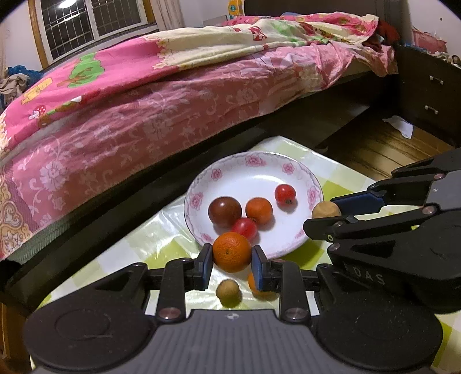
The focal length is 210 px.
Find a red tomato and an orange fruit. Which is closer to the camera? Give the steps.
Red tomato: at (285, 194), depth: about 27.5 cm
Orange fruit: at (231, 247), depth: about 14.2 cm
Compare the depths: 14.2 < 27.5
Answer: orange fruit
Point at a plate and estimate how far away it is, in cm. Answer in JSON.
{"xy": [245, 175], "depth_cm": 33.3}
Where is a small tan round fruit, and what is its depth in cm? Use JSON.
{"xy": [324, 209], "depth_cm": 16.5}
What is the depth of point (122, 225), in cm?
29.2
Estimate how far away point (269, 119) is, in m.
0.387
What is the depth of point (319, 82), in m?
0.427
